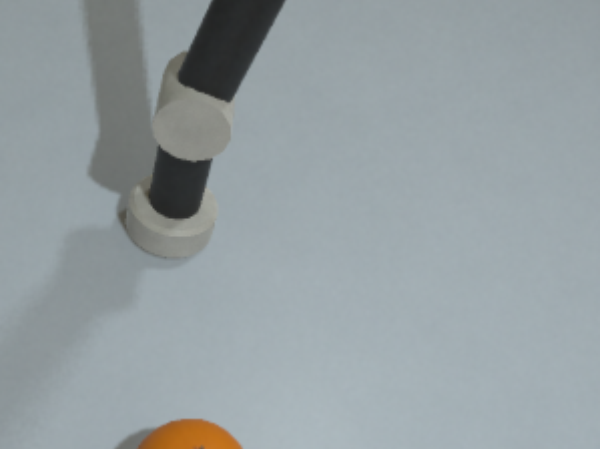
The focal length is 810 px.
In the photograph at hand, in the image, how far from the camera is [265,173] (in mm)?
809

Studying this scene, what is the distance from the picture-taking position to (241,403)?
62.1 centimetres

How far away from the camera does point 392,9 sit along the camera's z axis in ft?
3.63

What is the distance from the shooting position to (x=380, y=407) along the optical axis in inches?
25.71

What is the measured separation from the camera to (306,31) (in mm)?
1012

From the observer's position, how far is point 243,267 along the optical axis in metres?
0.72

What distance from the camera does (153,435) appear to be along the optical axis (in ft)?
1.69

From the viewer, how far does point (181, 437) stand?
1.662ft
